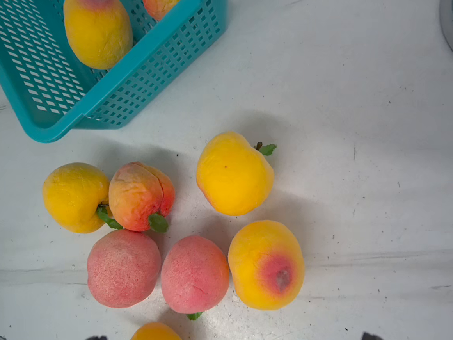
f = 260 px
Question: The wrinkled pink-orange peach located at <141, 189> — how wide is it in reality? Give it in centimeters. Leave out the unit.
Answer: 6.8

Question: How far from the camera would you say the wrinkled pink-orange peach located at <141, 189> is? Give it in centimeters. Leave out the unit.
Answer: 27.1

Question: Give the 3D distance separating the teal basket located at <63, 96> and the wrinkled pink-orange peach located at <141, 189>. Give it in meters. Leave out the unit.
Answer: 0.158

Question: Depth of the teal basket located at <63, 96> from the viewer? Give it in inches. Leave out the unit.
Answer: 12.4

